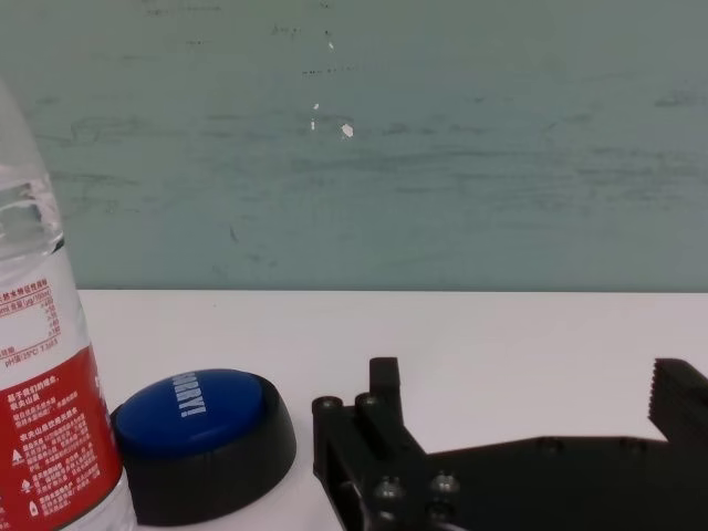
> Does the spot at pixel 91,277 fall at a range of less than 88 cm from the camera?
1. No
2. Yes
2
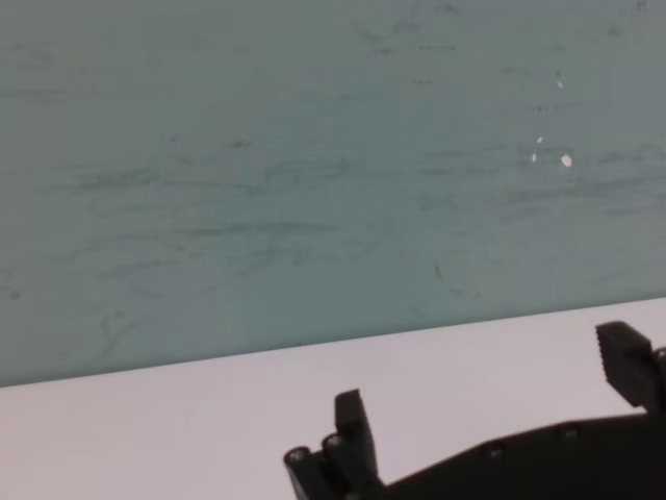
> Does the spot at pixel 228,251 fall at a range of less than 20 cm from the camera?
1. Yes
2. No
2
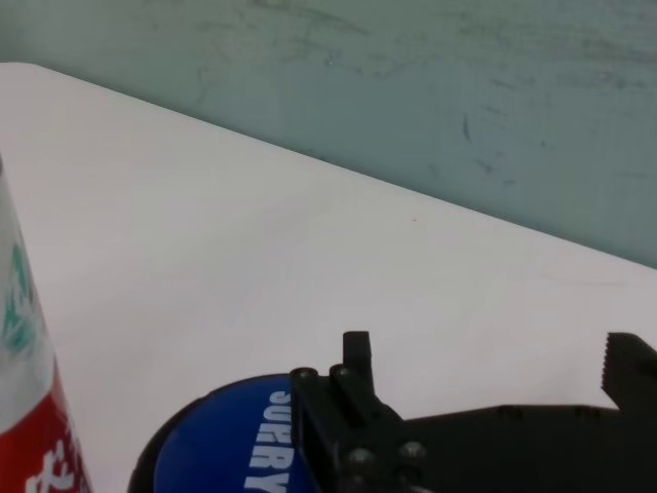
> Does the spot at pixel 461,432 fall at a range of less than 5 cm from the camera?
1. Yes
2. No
2
